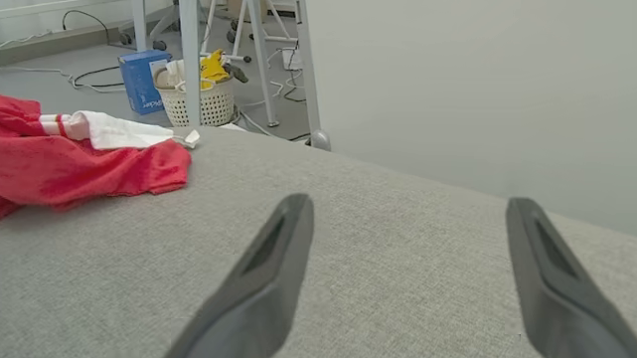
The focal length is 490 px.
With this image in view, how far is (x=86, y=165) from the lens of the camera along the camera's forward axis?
1.266ft

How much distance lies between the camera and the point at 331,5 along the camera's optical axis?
2.313ft

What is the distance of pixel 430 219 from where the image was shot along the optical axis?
33.7 cm

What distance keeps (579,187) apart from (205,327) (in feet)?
1.81

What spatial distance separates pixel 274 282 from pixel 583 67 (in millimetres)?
499

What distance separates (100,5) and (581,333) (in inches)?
134.16

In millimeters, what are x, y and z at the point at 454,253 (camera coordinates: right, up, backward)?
(84, -46, -294)

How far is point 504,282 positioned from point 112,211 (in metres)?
0.29

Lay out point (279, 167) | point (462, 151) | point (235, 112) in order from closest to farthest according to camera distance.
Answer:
point (279, 167) < point (462, 151) < point (235, 112)

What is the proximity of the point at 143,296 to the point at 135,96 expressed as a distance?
5.235ft

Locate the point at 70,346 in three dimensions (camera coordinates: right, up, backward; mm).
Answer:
(-125, -85, -269)

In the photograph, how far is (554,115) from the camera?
20.35 inches

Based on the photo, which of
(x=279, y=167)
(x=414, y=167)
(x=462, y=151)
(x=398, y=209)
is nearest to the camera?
(x=398, y=209)

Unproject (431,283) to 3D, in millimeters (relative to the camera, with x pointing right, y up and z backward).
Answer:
(64, -59, -269)

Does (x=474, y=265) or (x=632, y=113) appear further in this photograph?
(x=632, y=113)

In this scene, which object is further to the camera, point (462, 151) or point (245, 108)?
point (245, 108)

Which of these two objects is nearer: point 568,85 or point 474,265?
point 474,265

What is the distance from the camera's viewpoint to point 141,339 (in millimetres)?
264

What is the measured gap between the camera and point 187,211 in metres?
0.38

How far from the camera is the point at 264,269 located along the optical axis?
8.9 cm

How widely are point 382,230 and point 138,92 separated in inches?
63.54

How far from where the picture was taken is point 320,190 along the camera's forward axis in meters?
0.39

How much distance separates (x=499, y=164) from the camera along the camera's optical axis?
598 millimetres
